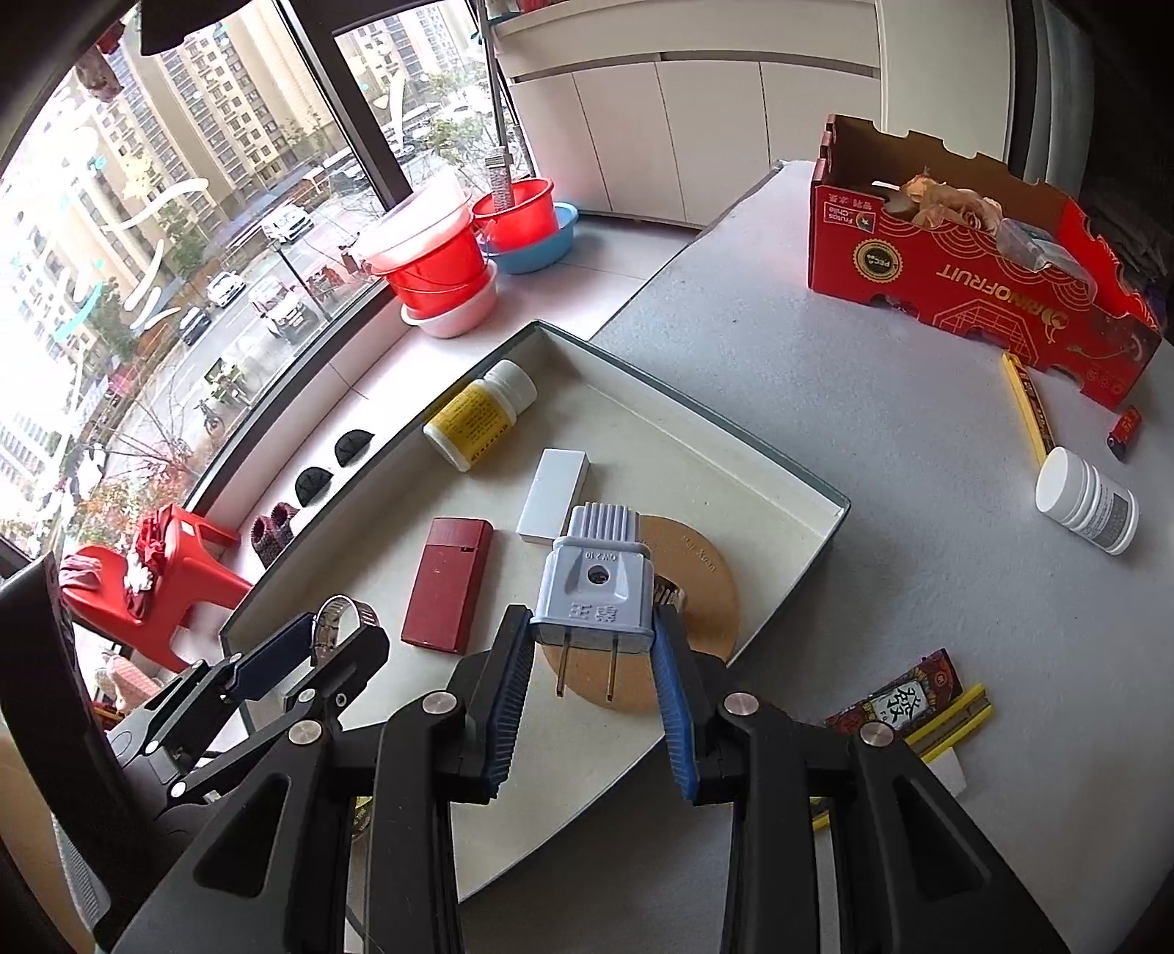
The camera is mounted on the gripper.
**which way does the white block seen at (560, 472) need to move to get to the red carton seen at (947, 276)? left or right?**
right

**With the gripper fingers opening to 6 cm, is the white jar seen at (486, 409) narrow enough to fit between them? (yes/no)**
yes

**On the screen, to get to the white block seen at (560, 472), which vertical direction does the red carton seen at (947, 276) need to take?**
down

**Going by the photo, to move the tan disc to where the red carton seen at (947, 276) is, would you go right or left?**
right

